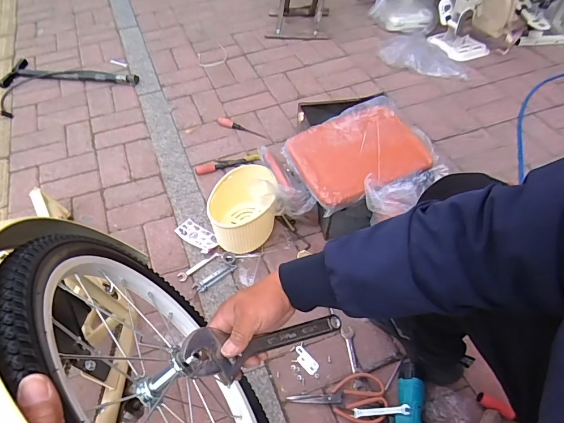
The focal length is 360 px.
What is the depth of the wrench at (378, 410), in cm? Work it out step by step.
Edge pixels: (353, 413), (410, 409)
Physical size parallel to the image plane ~ 11.8 cm
Size in the image = sqrt((410 - 353)**2 + (413 - 409)**2) = 57 px
Distance = focal length * physical size / size in the image = 360 * 11.8 / 57 = 74.5 cm
